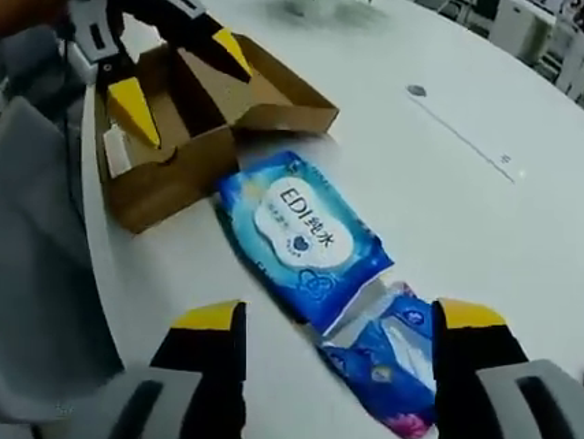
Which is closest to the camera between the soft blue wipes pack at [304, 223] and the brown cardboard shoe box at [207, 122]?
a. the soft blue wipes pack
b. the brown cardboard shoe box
a
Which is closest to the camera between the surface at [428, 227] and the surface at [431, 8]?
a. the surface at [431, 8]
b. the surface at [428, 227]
b
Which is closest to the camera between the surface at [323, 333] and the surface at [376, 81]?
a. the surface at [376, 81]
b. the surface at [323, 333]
b
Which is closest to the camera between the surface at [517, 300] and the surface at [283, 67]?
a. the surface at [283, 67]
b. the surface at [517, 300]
b
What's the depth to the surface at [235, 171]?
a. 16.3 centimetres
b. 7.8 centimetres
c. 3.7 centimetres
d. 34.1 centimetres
d
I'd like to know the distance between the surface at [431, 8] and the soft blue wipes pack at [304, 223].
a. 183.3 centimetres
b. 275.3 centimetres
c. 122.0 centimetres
b
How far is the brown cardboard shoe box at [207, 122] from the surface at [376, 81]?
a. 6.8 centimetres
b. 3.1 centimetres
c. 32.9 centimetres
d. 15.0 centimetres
c
